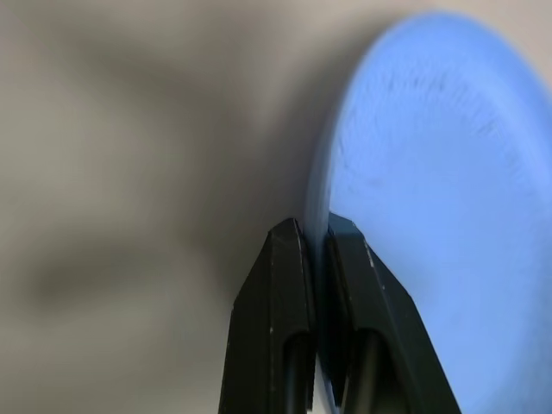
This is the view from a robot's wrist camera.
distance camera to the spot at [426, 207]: 13.7 cm
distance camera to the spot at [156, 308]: 9.5 cm
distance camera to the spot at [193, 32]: 11.0 cm
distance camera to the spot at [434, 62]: 14.2 cm
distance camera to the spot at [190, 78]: 10.8 cm
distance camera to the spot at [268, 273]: 6.9 cm
